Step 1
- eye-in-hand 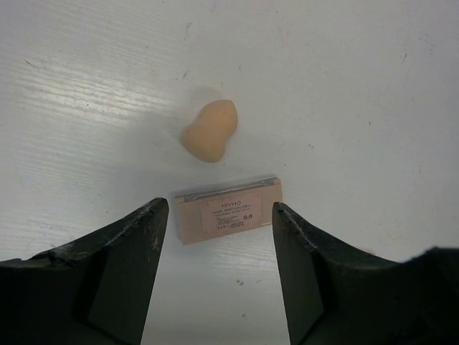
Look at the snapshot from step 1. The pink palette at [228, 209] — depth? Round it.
Looks like 27 cm.
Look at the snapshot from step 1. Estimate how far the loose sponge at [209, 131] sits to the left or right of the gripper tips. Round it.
It comes to 1 cm left.
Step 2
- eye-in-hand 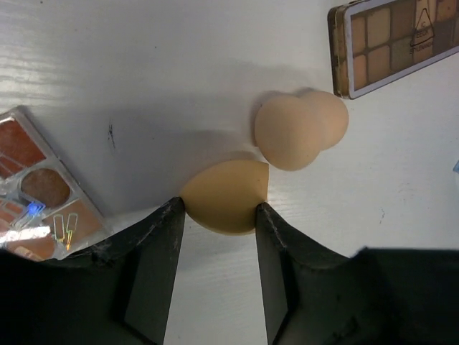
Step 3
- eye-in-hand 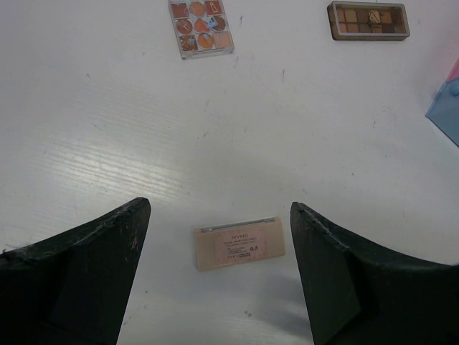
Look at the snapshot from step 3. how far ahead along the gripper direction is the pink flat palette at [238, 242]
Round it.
About 6 cm.
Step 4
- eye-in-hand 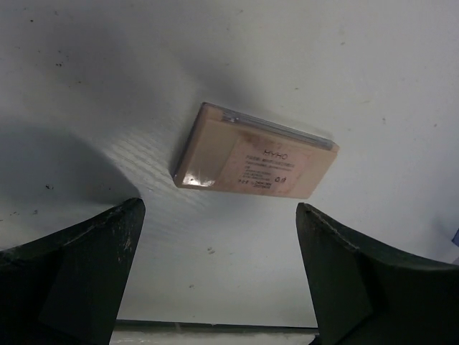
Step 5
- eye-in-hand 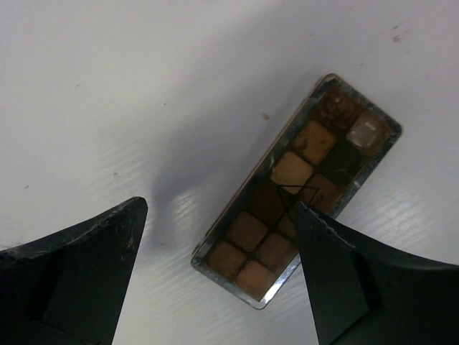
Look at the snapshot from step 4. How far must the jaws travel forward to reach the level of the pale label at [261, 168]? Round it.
3 cm.
